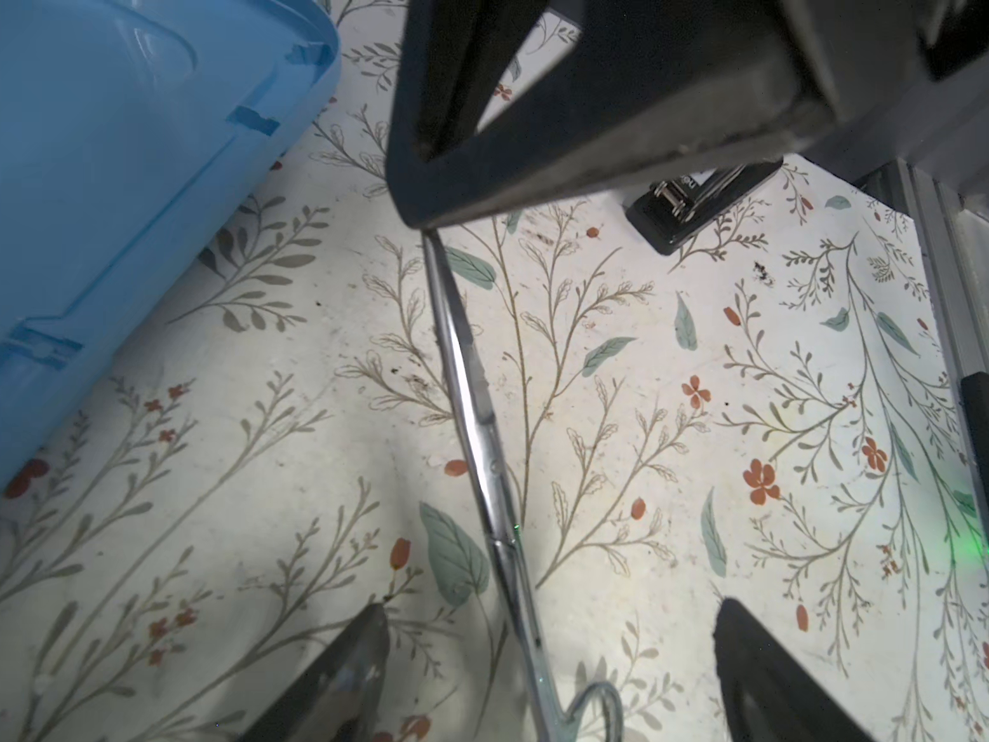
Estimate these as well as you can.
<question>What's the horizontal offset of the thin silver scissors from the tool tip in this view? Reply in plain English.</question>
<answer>Roughly 0.003 m to the right for the thin silver scissors.</answer>
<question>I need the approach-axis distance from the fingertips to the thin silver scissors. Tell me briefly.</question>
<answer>Still 0.011 m.</answer>
